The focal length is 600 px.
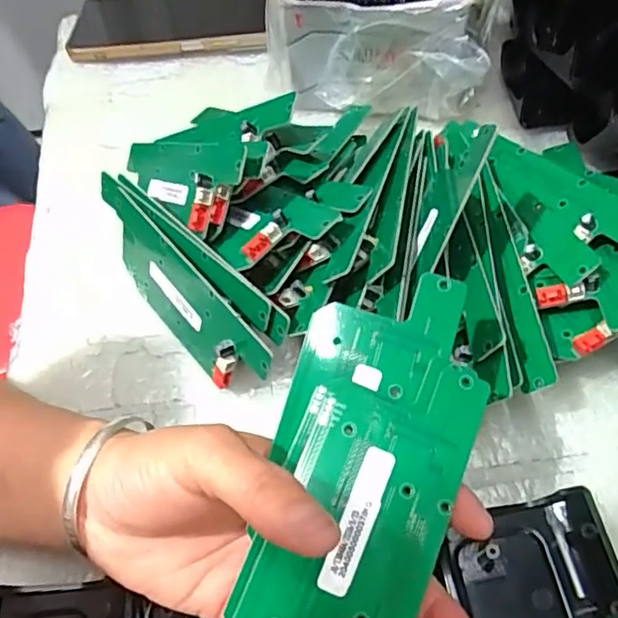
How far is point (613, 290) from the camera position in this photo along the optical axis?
288 mm

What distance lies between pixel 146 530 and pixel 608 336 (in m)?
0.221

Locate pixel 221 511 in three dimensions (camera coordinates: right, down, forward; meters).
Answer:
(-0.030, 0.069, 0.199)

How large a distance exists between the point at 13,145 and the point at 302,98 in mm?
1011

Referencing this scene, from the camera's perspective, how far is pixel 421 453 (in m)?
0.207

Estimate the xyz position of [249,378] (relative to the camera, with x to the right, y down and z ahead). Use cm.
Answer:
(-3.2, 3.8, 32.0)

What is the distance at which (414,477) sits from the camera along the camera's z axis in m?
0.204

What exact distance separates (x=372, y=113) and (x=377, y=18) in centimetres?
5.9

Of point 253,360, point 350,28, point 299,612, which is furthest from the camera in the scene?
point 350,28

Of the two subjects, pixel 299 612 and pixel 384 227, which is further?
pixel 384 227

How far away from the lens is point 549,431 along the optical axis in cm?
29.1

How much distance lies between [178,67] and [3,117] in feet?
2.983

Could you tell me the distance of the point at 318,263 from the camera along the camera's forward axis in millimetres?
310

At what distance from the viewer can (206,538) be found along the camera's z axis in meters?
0.223

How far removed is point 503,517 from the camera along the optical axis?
266 mm

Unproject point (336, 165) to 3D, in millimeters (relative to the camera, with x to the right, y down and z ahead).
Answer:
(17, -89, 379)

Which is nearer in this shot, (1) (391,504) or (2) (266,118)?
(1) (391,504)

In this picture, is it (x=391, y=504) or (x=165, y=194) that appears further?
(x=165, y=194)

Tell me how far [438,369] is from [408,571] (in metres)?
0.072

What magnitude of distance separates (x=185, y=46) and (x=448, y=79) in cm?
20.8

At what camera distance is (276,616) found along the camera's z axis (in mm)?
186

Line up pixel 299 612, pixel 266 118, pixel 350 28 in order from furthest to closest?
pixel 350 28 > pixel 266 118 > pixel 299 612

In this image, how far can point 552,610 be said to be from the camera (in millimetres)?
247
